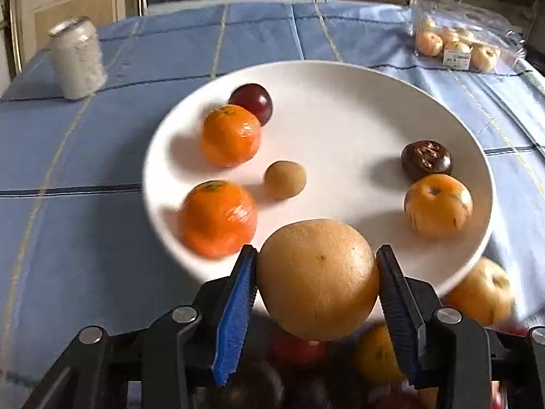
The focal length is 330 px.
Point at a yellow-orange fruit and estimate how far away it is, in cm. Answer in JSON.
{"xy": [437, 206], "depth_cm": 19.3}
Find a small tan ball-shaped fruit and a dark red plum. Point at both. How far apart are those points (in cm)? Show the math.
Small tan ball-shaped fruit: pixel (284, 180), depth ≈ 21.8 cm
Dark red plum: pixel (252, 102), depth ≈ 26.1 cm
Difference in the image plane ≈ 7.0 cm
Depth difference = 26.1 - 21.8 = 4.3 cm
Straight-line distance = sqrt(difference in the image plane^2 + depth difference^2) = sqrt(7.0^2 + 4.3^2) = 8.2 cm
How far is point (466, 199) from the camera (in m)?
0.193
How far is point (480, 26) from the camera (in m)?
0.418
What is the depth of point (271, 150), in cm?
26.7
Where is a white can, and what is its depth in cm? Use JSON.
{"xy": [77, 66], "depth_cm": 28.5}
